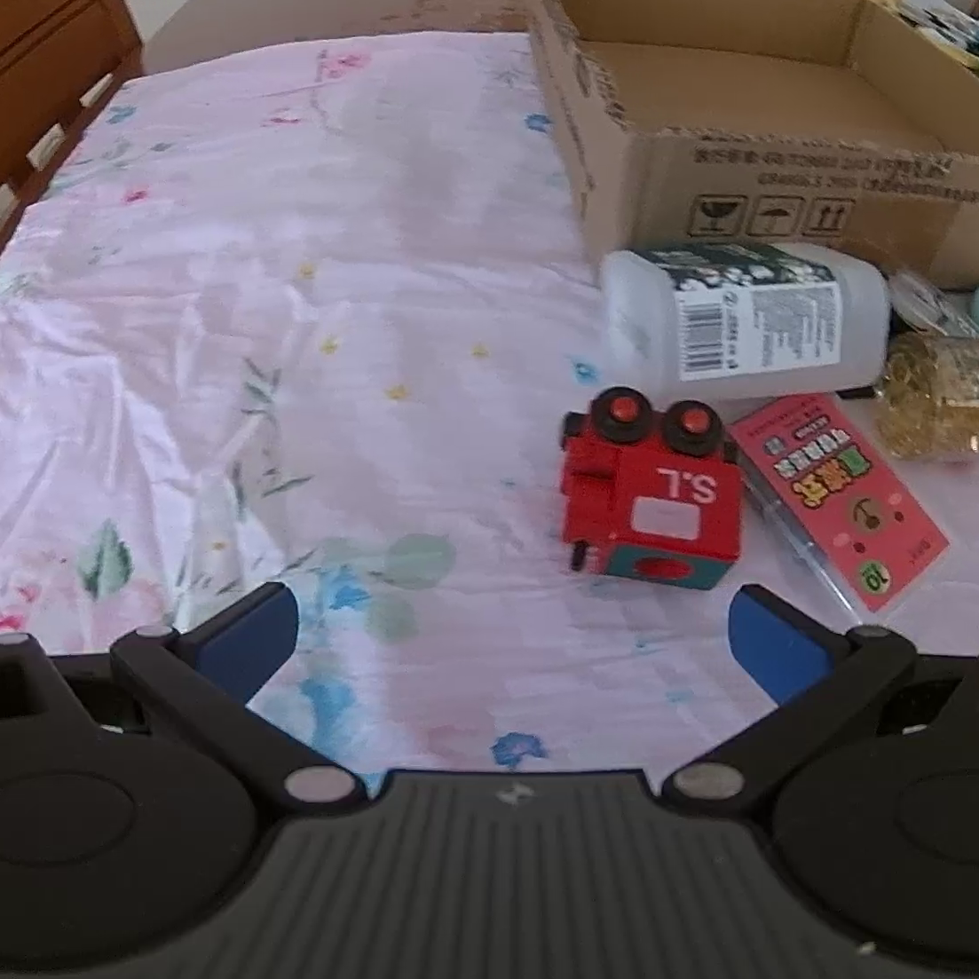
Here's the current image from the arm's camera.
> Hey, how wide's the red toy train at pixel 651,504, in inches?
Approximately 2 in.
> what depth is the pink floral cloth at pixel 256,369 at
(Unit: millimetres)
Approximately 222 mm.
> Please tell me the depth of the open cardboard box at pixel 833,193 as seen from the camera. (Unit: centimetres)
Approximately 21 cm.
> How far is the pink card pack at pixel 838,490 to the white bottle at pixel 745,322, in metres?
Approximately 0.06 m.
